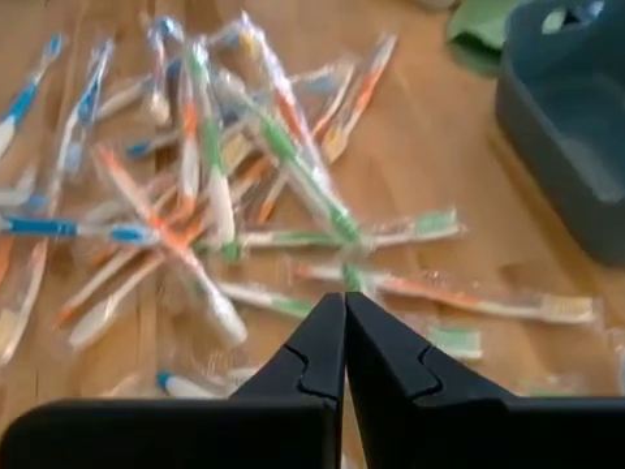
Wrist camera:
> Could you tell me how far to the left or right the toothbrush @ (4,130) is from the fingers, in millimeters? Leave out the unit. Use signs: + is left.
274
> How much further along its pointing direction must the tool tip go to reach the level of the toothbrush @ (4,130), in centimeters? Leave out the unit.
27.3
